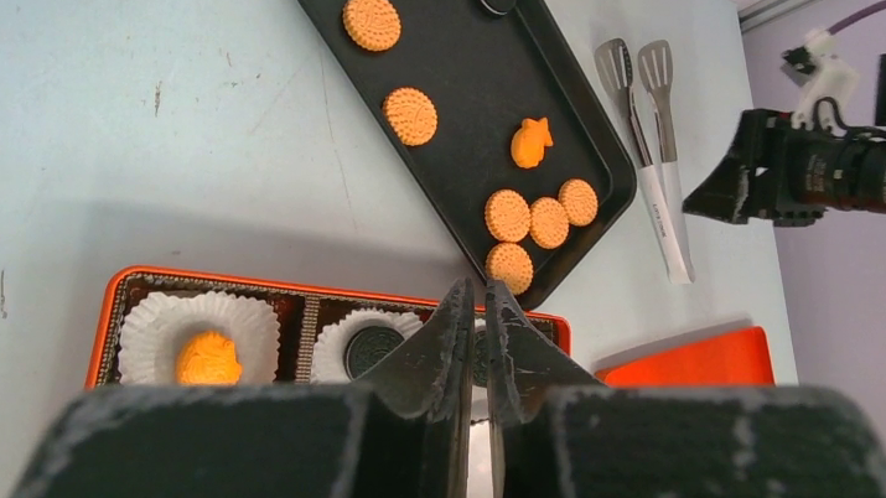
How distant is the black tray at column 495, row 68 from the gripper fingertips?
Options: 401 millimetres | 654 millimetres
401 millimetres
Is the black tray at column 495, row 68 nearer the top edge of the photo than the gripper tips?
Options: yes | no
yes
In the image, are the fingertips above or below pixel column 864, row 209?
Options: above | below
below
